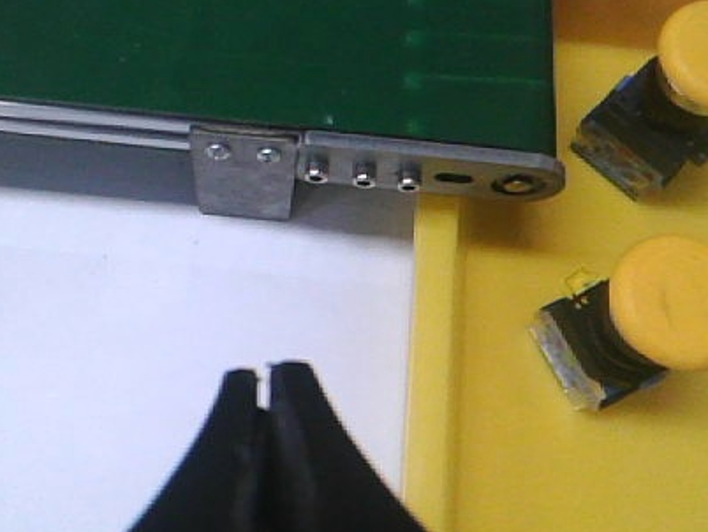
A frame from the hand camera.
true distance point column 506, row 462 to point column 9, row 430: 17 centimetres.
camera-to-point column 506, row 462 distance: 31 centimetres.
farther from lens, point column 314, row 428 or point column 9, row 430: Point column 9, row 430.
which farther point column 661, row 296 vs point column 527, row 437: Point column 527, row 437.
point column 314, row 92 camera range: 26 centimetres.
estimated 3D distance, point column 527, row 437 to point column 462, row 168: 10 centimetres.
range to point column 462, row 168: 27 centimetres.
